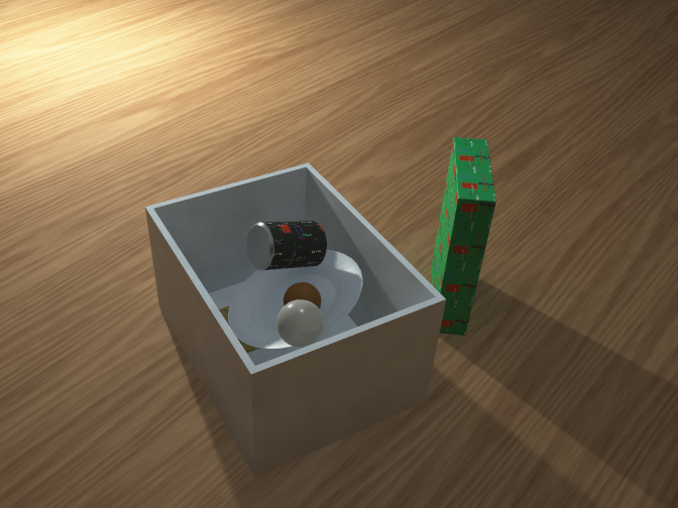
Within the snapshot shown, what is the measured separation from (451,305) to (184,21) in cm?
154.5

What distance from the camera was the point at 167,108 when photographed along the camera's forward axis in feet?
6.107

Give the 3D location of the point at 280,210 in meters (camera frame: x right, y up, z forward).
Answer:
(-0.104, 0.079, 1.289)

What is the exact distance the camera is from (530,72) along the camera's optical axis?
2135 millimetres

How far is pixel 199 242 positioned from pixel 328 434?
40.4 centimetres

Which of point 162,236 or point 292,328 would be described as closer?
point 292,328

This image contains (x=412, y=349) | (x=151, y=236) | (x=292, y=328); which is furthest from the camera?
(x=151, y=236)

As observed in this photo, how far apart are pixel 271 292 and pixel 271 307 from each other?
0.037 m

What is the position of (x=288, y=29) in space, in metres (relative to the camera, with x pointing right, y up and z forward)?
(-0.164, 0.720, 2.305)

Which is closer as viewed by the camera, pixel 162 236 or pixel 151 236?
pixel 162 236

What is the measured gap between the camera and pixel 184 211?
46.39 inches

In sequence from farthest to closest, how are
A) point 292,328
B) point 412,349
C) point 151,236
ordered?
point 151,236, point 412,349, point 292,328

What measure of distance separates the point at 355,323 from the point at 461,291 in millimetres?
195

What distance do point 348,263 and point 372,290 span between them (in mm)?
71

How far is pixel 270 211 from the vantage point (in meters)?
1.278

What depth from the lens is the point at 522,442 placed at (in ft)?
3.602

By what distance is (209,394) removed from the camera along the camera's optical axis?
112.9 cm

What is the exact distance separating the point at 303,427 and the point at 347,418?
0.078 m

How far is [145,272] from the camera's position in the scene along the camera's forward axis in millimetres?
1354

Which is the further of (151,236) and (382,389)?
(151,236)

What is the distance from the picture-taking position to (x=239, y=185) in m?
1.209

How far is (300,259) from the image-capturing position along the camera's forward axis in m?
1.112

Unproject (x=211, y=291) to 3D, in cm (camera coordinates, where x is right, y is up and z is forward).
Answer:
(-23.5, -7.0, 131.5)
